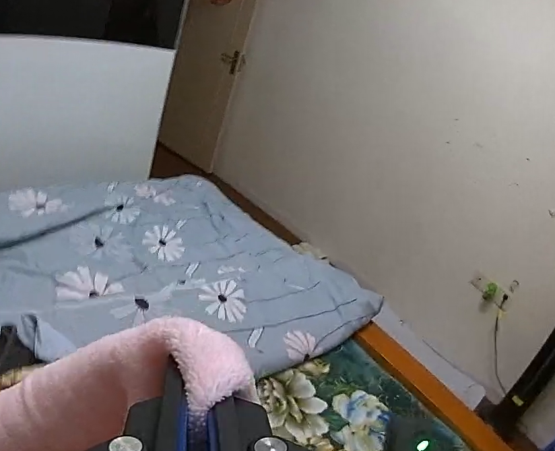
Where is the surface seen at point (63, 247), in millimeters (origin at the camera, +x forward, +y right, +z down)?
(988, -560, 58)

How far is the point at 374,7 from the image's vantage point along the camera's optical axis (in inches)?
72.66

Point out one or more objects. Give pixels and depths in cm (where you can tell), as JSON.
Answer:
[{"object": "pink fleece garment", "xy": [49, 401]}, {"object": "green floral bedspread", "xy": [325, 408], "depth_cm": 84.5}]

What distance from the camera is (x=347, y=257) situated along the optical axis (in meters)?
2.187

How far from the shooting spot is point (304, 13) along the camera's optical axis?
213.9 centimetres

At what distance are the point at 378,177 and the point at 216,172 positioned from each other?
1239 mm

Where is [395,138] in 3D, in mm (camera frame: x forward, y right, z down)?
(1914, 577, -409)

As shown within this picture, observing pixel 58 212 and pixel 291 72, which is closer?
pixel 58 212

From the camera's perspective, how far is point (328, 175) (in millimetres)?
2216

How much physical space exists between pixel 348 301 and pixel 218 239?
43.4 centimetres

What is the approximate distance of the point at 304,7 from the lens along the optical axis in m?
2.135

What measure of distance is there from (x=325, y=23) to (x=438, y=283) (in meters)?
1.434

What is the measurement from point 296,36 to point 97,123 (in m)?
1.310

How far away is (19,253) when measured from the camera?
2.954 ft

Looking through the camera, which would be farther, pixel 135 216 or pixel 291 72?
pixel 291 72

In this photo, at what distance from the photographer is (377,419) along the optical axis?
34.09 inches

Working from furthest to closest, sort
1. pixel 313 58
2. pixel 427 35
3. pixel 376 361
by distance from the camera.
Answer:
pixel 313 58 > pixel 427 35 > pixel 376 361

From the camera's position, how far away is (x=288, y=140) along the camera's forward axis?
2.366 m
